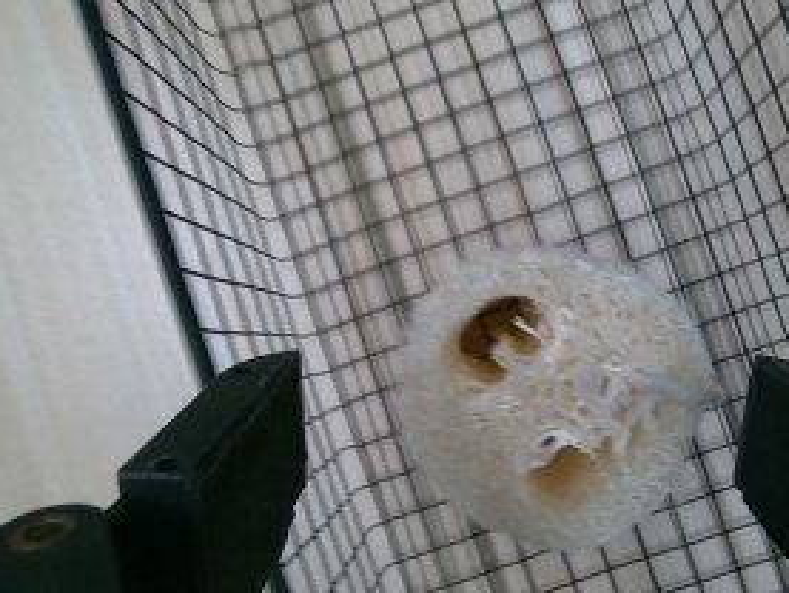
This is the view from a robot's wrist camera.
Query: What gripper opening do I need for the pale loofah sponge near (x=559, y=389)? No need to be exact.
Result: 6 centimeters
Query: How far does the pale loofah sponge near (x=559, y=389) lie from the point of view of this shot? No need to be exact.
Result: Its depth is about 12 centimeters.
